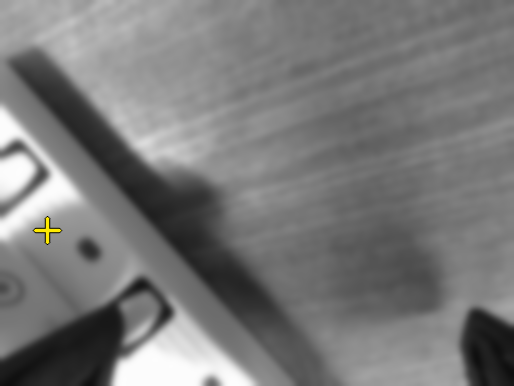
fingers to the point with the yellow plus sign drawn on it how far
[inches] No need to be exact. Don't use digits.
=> Three inches
